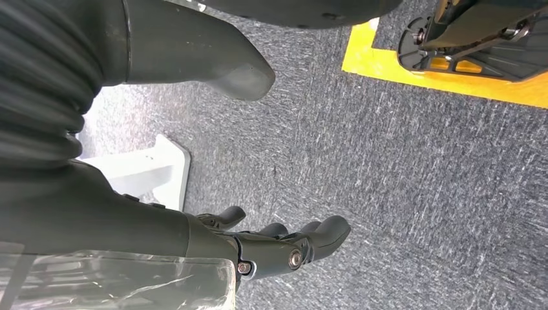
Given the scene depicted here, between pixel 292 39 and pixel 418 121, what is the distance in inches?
18.31

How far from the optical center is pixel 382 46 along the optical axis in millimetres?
694

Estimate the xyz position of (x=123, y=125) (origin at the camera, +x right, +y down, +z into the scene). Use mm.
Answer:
(-1025, -227, 1893)

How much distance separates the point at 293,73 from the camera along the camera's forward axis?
0.89 m

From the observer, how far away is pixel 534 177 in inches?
20.68

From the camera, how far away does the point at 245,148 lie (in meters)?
1.07

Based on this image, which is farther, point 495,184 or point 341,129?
point 341,129

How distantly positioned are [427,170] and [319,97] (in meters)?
0.36

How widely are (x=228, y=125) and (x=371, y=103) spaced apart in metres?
0.60

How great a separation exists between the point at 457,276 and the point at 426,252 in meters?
0.08

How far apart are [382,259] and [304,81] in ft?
1.84

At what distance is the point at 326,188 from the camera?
84.1 centimetres

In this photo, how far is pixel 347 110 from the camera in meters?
0.77

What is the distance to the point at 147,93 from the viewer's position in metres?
1.61

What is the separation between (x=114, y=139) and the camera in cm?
202.3

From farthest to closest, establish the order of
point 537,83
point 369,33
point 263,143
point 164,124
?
point 164,124, point 263,143, point 369,33, point 537,83

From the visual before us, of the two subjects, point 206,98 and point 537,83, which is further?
point 206,98

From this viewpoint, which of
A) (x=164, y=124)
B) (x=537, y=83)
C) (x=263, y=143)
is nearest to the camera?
(x=537, y=83)

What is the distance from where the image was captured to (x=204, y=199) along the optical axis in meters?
1.29

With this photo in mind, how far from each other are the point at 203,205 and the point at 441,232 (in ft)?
3.19

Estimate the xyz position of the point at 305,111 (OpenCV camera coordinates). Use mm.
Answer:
(103, -148, 869)

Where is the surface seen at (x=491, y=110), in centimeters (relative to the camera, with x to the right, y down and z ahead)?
(44.2, -9.7, 55.8)

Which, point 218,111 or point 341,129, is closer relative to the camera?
point 341,129
